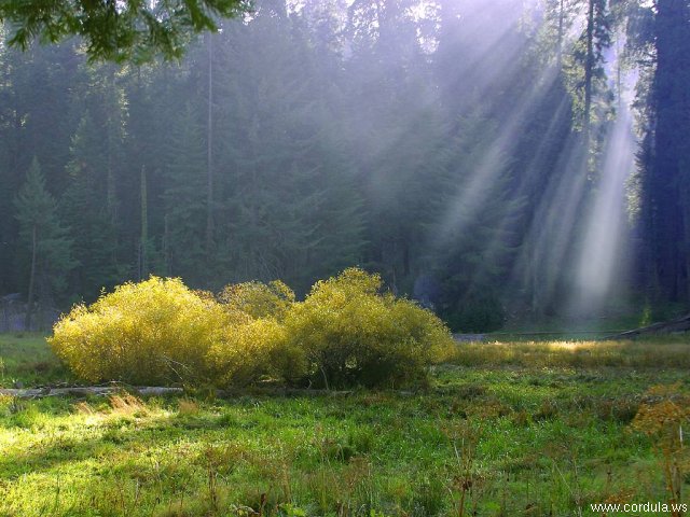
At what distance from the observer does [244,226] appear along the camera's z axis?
156 ft

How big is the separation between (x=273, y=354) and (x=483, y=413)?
22.9 ft

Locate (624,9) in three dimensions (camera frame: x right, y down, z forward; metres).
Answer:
(19.52, -17.42, 44.62)

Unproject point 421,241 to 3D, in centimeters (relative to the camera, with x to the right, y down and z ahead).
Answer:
(588, -129, 4947)

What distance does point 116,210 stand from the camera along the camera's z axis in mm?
55312

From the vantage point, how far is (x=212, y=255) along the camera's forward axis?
47.8 metres

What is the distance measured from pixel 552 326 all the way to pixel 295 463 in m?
36.8

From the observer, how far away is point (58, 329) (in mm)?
18031

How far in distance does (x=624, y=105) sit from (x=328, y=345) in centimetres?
5911

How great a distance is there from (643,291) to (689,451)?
1727 inches

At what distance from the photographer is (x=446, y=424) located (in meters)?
9.89

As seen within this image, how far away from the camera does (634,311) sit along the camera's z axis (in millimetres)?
42875

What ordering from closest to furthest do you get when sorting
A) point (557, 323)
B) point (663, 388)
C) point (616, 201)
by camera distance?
point (663, 388) → point (557, 323) → point (616, 201)

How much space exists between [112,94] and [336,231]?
24.5m

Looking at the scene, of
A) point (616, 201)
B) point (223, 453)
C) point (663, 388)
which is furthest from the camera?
point (616, 201)

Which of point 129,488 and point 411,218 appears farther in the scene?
point 411,218

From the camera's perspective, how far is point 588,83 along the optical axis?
141 feet

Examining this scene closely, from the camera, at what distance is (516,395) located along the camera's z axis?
13.9 meters

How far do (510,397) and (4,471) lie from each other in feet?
31.6

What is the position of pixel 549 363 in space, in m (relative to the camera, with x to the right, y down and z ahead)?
(6.69, 3.44, 20.94)

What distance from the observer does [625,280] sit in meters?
48.3

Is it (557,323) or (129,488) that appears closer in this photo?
(129,488)

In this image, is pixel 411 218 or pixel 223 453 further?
pixel 411 218
